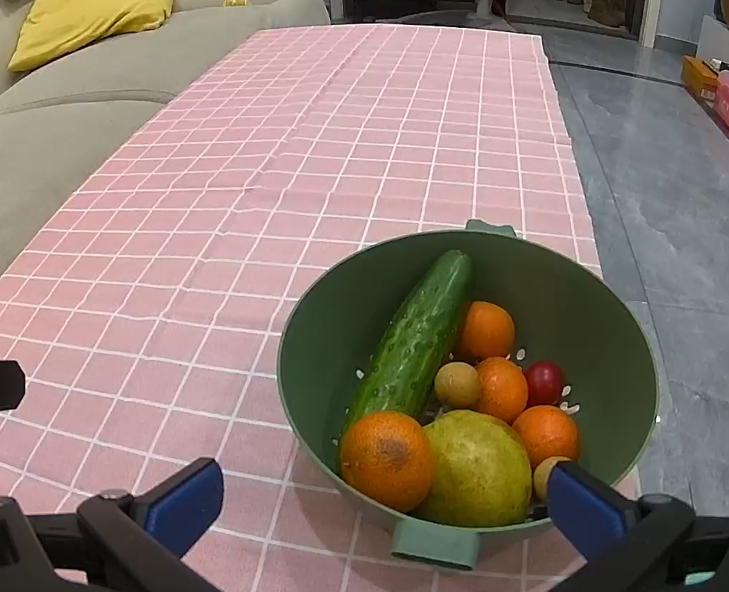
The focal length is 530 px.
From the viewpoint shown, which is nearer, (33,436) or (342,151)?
(33,436)

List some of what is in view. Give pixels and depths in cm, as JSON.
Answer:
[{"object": "red tomato", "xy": [543, 383], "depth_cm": 31.3}, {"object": "pink checked tablecloth", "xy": [253, 215], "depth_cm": 50.7}, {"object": "green colander bowl", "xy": [617, 322], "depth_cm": 28.3}, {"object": "cucumber", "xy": [413, 336], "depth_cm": 29.2}, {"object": "yellow-green pear", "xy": [478, 468], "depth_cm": 23.4}, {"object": "small brown fruit", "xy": [458, 384], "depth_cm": 28.0}]

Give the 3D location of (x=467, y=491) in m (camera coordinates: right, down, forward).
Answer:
(0.047, 0.089, 0.231)

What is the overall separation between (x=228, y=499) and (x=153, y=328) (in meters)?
0.166

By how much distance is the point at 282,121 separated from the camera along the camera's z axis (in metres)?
0.677

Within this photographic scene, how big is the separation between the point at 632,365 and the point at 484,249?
119 millimetres

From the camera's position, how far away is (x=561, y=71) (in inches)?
79.56

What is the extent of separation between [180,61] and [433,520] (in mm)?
1029

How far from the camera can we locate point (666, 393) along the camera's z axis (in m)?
0.813

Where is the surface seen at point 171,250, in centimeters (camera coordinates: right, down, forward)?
(-17.9, -4.4, 47.5)

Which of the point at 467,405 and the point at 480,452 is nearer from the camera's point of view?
the point at 480,452

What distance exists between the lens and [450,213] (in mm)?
494

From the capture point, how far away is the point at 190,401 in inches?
13.63

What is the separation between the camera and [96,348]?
1.272ft

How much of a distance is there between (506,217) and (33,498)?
17.91 inches

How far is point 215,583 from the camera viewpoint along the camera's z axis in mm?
252

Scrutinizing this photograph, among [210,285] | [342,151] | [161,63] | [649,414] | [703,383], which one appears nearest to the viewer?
[649,414]

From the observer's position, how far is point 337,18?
258.1 cm
